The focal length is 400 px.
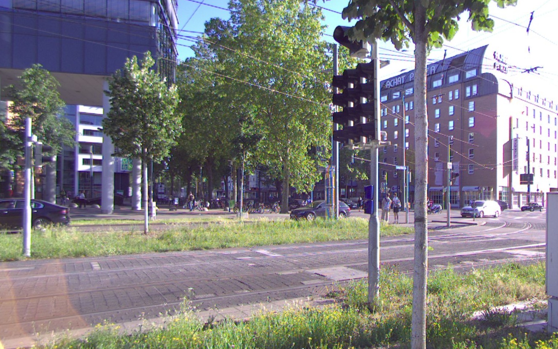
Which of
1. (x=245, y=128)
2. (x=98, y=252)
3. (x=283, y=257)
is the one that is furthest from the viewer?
(x=245, y=128)

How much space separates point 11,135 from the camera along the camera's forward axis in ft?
74.2

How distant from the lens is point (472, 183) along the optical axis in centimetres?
6841

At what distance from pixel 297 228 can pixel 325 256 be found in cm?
730

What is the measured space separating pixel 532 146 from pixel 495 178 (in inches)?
668

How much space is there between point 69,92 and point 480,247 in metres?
37.1

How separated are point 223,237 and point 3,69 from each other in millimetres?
26493

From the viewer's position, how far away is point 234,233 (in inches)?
600

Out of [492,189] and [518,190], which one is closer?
[492,189]

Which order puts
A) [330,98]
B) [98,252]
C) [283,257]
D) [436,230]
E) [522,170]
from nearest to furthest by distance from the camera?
[330,98], [283,257], [98,252], [436,230], [522,170]

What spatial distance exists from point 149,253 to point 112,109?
5874 millimetres

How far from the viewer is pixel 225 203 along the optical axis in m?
48.1

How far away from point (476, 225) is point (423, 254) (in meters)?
12.0

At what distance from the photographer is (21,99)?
22602 mm

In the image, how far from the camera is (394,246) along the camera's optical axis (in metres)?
12.0

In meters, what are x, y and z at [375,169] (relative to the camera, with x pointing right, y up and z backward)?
(1.44, 0.08, -5.80)

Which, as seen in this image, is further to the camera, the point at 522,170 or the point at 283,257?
the point at 522,170

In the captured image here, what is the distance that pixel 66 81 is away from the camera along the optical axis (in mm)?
33918

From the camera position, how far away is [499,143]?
66.2 m

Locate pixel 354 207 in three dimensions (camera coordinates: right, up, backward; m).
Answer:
(9.78, -4.02, -50.63)

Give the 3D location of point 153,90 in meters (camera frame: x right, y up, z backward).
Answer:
(-4.58, 2.95, -15.43)

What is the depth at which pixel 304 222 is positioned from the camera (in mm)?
19275

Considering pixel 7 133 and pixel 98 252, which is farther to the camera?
pixel 7 133
